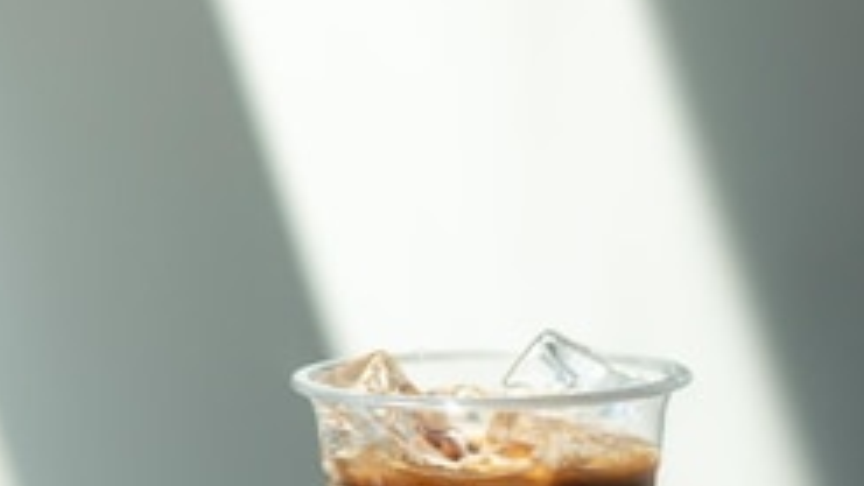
How long is the plastic cup rim at (491, 396) physically?
Approximately 9.4 cm.
If I'm looking through this camera, how far away is the plastic cup rim at (491, 396)?
Approximately 81.8 cm.
